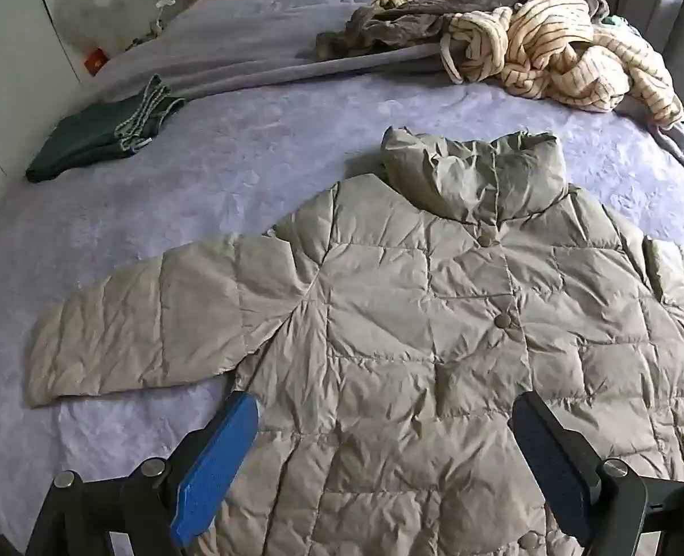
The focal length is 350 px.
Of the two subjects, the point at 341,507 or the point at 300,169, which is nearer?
the point at 341,507

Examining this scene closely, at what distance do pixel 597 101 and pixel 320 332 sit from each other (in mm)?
646

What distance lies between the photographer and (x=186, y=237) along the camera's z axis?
42.6 cm

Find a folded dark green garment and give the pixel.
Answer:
(95,138)

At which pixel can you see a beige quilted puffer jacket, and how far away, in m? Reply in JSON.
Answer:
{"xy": [408, 342], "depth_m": 0.315}

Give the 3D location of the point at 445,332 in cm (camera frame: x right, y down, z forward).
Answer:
(9.7, 5.1, 31.7)

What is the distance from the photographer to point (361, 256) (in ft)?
1.200

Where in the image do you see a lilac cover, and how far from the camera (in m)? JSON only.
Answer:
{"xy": [244, 177], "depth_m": 0.476}

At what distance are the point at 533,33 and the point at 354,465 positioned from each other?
71.0cm

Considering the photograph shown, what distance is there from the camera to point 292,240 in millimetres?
388

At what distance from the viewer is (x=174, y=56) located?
0.765 meters

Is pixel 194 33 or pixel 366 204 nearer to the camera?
pixel 366 204

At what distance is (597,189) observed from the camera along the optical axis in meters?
0.409

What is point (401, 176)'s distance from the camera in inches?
15.38

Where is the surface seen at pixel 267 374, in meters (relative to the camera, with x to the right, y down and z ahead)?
(-0.070, 0.088, 0.316)

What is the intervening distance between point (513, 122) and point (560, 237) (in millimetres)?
268

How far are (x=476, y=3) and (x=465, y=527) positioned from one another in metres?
0.749

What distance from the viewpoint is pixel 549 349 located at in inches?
11.14

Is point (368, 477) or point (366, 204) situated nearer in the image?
point (368, 477)

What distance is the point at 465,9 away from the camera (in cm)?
47.0
